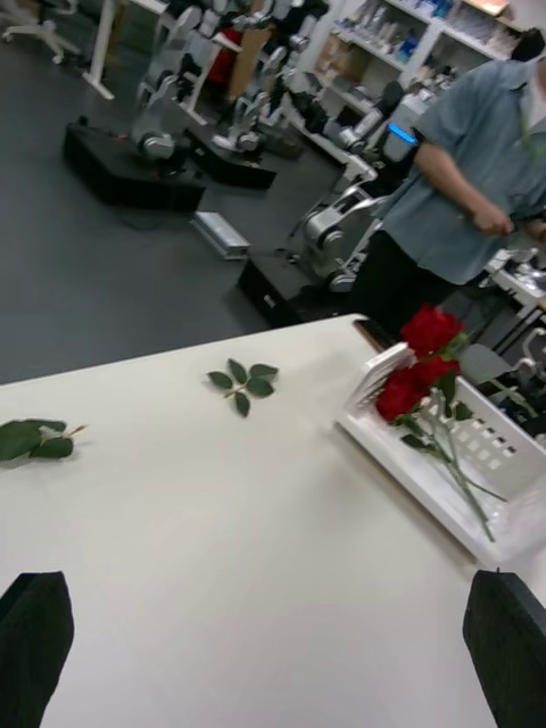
the spot at x=529, y=205 z-depth: 1.33 meters
3D dist the spot at x=213, y=34 to the spot at x=176, y=232: 1.03 meters
the spot at x=176, y=232 observed depth: 2.69 meters
the spot at x=404, y=711 camera range: 0.47 meters
closest to lens, the spot at x=41, y=355 or the spot at x=213, y=34: the spot at x=41, y=355
the spot at x=374, y=502 depth value: 0.68 meters
sensor-to-spot at x=323, y=195 distance: 4.89 meters
spatial distance the spot at x=374, y=502 to the spot at x=529, y=205: 1.14 meters
